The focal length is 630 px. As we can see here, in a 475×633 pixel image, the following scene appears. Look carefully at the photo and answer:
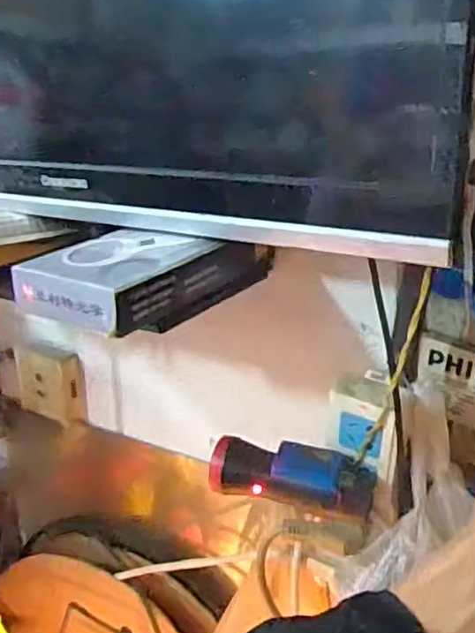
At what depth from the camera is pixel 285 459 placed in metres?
0.52

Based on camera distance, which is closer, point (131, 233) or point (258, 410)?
point (131, 233)

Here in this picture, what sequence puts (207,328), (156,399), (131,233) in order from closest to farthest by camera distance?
1. (131,233)
2. (207,328)
3. (156,399)

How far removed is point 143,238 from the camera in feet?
1.67

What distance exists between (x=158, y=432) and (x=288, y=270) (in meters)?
0.27

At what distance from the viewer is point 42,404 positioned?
77.8 centimetres

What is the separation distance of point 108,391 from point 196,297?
1.035 ft

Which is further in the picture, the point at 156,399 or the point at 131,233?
the point at 156,399

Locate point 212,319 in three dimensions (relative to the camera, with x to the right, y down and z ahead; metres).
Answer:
(-0.026, 0.000, 0.640)

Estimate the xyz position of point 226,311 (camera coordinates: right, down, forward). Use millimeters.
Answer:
(-12, -7, 631)

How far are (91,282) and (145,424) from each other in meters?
0.36

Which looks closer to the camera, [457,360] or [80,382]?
[457,360]

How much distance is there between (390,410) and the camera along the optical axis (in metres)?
0.48

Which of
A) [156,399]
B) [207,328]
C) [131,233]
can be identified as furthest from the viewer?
[156,399]

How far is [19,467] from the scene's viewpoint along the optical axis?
96.8 cm

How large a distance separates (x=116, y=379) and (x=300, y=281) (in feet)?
0.87

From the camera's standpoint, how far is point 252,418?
65.5cm

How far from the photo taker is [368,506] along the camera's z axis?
51.7 cm

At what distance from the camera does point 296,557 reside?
21.84 inches

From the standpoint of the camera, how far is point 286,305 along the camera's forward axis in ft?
1.97

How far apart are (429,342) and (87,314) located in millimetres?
292

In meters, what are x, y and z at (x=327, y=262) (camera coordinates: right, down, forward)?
(0.079, -0.049, 0.559)

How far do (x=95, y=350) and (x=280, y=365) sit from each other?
0.22m
